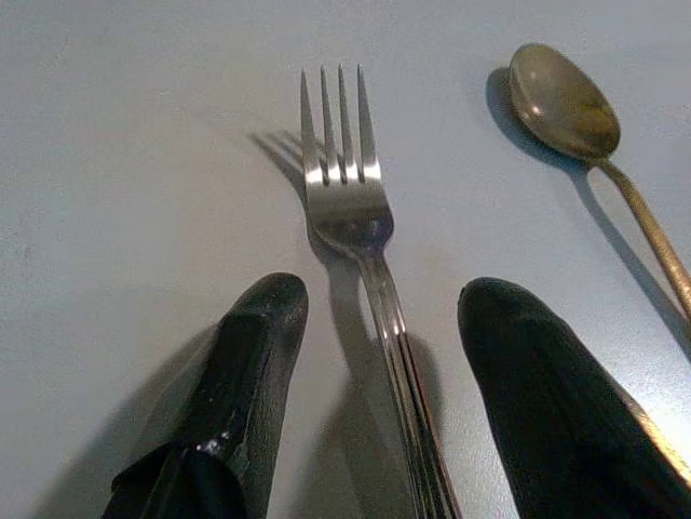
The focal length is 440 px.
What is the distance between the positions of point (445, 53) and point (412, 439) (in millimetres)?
163

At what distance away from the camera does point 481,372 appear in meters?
0.093

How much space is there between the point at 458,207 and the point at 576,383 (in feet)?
0.278

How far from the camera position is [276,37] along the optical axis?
0.188 meters

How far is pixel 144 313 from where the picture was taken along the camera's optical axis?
0.113m

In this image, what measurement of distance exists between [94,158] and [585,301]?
0.159 m

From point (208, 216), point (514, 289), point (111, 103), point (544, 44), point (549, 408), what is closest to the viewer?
point (549, 408)

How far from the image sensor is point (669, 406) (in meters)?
0.111

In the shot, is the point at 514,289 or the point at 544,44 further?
the point at 544,44

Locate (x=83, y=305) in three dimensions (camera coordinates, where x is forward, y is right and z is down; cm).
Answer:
(11.3, -6.9, 1.2)

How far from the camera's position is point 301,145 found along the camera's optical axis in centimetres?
15.0

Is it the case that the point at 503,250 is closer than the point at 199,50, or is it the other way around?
the point at 503,250

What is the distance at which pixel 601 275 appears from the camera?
0.430 feet

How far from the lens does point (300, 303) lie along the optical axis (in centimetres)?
10.7

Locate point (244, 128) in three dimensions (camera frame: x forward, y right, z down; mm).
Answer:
(154, -37, -46)

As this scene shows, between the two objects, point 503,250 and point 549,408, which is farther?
point 503,250

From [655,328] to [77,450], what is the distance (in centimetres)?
15.0

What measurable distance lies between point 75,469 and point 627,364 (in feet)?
0.445

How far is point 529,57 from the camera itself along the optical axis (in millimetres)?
177

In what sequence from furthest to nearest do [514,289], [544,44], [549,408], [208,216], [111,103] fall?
[544,44], [111,103], [208,216], [514,289], [549,408]

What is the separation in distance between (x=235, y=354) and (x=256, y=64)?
0.141 meters

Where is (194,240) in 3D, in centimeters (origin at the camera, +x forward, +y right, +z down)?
(12.6, -4.5, -0.5)

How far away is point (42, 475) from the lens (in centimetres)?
9.1
